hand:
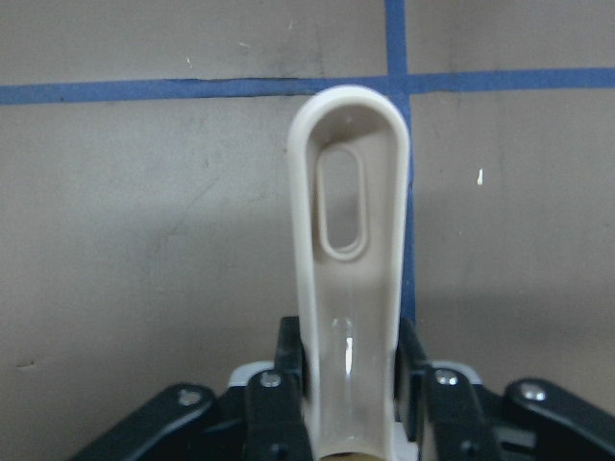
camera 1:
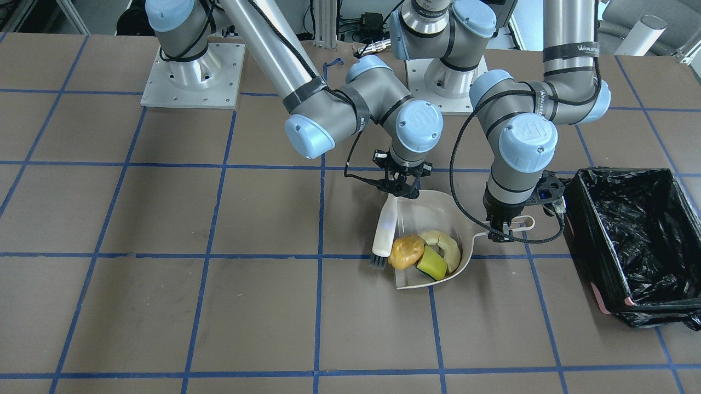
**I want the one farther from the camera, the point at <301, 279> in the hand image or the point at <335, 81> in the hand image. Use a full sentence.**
Between the point at <301, 279> in the hand image and the point at <335, 81> in the hand image, the object deeper in the scene is the point at <335, 81> in the hand image.

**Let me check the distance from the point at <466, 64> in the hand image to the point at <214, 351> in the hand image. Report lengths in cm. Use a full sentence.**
The Euclidean distance from the point at <466, 64> in the hand image to the point at <214, 351> in the hand image measures 19.2 cm.

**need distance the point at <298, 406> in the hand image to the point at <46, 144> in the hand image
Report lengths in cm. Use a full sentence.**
The point at <298, 406> in the hand image and the point at <46, 144> in the hand image sit about 20.4 cm from each other.

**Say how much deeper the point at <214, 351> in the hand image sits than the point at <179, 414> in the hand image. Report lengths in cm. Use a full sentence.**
The extra depth of the point at <214, 351> in the hand image over the point at <179, 414> in the hand image is 13.2 cm.

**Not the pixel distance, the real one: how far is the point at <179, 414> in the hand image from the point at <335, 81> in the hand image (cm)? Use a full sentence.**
As the crow flies, the point at <179, 414> in the hand image to the point at <335, 81> in the hand image is 17.5 cm.

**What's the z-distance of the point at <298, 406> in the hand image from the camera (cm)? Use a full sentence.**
The estimated depth of the point at <298, 406> in the hand image from the camera is 9.3 cm.

